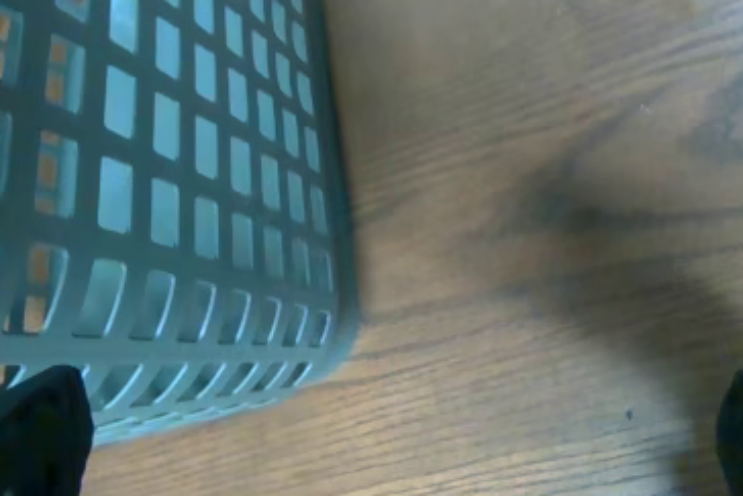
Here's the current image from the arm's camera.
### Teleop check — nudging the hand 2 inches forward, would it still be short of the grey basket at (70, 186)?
Yes

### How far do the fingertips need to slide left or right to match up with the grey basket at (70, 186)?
Left 0.096 meters

